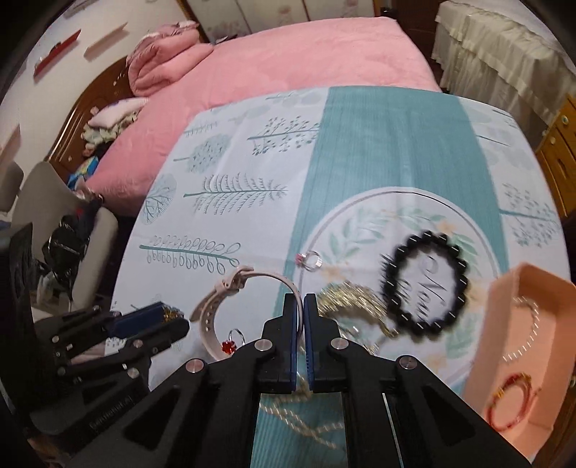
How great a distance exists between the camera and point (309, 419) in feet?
0.499

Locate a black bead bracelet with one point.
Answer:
[425, 284]

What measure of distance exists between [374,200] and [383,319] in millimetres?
117

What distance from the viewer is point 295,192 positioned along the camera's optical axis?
0.789 feet

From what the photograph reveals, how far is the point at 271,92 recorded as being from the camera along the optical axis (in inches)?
22.82

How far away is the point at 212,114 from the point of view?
1.231ft

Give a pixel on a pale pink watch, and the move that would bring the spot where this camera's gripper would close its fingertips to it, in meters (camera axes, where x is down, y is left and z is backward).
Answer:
(209, 320), offset (0.012, 0.059, -0.002)

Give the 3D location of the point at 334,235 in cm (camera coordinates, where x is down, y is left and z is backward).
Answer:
(-1.2, -3.6, -21.1)

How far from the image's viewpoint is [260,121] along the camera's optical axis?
0.314m

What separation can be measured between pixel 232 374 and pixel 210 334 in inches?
3.09

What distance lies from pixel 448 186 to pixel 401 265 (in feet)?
0.374

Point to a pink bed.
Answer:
(288,53)

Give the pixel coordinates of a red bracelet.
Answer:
[511,407]

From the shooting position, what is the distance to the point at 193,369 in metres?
0.060

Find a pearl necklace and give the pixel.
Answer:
[308, 431]

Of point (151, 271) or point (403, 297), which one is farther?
point (151, 271)

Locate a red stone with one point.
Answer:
(230, 346)

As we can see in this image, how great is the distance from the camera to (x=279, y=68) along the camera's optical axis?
0.656 m

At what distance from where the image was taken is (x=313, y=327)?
0.091 meters

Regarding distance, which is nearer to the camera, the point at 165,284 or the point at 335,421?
the point at 335,421

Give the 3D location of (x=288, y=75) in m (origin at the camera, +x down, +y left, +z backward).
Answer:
(-0.614, 0.033, -0.610)

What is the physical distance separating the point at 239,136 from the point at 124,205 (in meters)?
0.793

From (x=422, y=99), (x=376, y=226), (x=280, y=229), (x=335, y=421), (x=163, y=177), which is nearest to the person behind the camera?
(x=335, y=421)
